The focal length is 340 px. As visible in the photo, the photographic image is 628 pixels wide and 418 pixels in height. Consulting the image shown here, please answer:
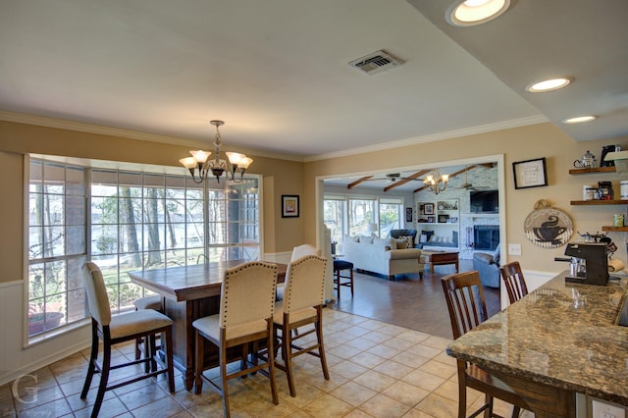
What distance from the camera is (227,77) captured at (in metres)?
2.34

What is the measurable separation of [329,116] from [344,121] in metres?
0.25

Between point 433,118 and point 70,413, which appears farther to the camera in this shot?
point 433,118

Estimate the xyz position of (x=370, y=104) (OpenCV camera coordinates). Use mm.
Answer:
(498, -923, 2982)

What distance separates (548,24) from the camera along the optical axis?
3.86 ft

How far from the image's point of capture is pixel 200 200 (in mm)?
4957

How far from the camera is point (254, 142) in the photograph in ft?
14.9

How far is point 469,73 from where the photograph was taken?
232cm

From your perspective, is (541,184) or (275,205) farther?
(275,205)

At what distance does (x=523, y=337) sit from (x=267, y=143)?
12.6 feet

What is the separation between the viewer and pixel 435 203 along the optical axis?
40.9ft

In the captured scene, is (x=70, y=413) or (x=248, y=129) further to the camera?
(x=248, y=129)

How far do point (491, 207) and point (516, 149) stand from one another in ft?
25.7

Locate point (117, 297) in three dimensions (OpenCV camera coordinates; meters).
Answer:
(-2.47, 1.12, 4.24)

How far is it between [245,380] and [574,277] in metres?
2.75

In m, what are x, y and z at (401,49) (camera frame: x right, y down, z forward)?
(0.51, -0.93, 1.98)

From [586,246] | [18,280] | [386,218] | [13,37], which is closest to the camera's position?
[13,37]

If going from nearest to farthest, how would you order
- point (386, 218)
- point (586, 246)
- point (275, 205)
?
point (586, 246), point (275, 205), point (386, 218)

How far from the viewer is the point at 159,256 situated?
456 cm

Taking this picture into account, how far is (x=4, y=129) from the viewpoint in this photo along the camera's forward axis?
3088mm

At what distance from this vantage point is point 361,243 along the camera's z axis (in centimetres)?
814

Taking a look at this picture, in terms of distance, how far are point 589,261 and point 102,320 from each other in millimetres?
3480

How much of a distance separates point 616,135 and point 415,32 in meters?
2.42
